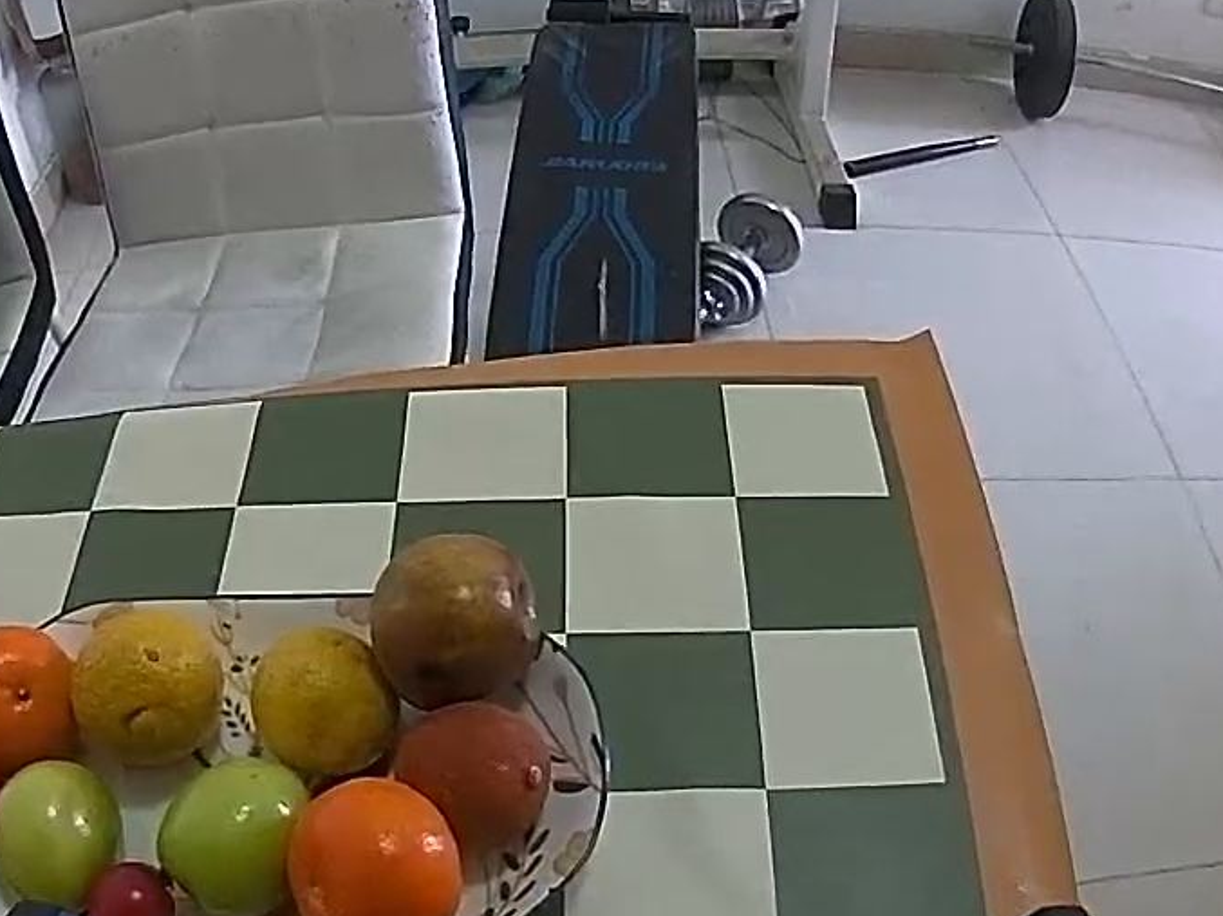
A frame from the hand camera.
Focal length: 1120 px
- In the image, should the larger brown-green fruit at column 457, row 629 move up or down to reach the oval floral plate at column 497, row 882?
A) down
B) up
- A
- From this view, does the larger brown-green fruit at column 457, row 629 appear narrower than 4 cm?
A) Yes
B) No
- B
